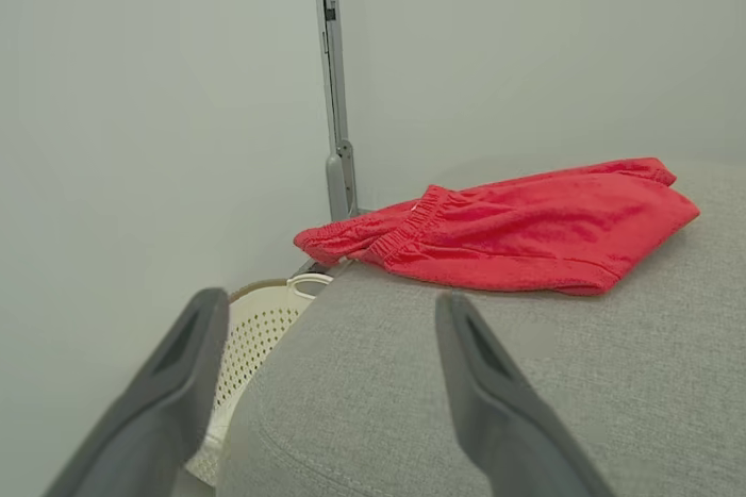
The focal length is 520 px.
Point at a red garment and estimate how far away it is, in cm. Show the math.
Location: (519, 229)
Endpoints: (328, 265), (697, 215)
Span in pixels = sqrt((697 - 328)^2 + (265 - 215)^2) = 372 px
Physical span: about 27.6 cm
Distance from the camera = focal length * physical span / span in pixels = 520 * 27.6 / 372 = 38.6 cm
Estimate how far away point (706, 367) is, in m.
0.277
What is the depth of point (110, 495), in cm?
6.5
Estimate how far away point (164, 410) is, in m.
0.077
